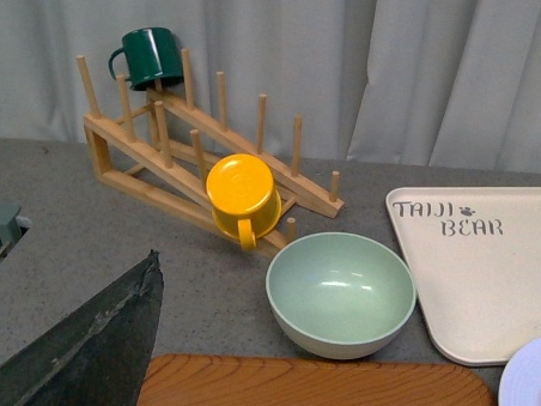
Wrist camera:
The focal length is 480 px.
Estimate how far from the lens the spot at (413, 25) is. (Unit: cm) -> 58.7cm
Please tell me the depth of the spot at (133, 325) as seen from the camera. (Unit: cm) -> 8.8cm
Please verify whether the lens is less than 90cm from the spot at (384, 204). Write 1 for yes and 0 for no. -> 1
how far apart the spot at (133, 325) and the spot at (413, 25)
(Unit: cm) -> 59.4cm
